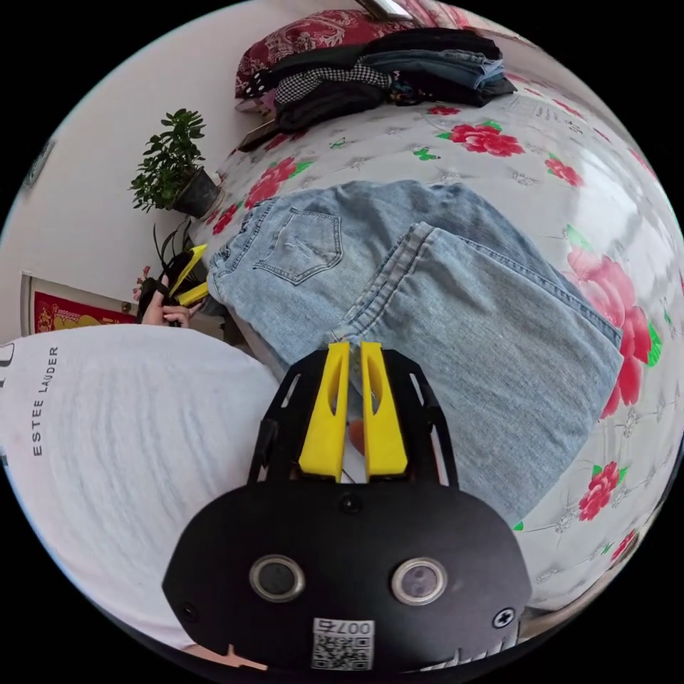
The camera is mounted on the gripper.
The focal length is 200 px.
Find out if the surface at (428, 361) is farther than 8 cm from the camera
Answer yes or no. Yes
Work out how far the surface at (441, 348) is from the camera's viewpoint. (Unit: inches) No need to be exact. 6 in
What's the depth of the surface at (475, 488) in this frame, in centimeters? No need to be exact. 12 cm
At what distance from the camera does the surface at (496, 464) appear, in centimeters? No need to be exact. 12 cm
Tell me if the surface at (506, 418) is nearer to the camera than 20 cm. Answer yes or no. Yes
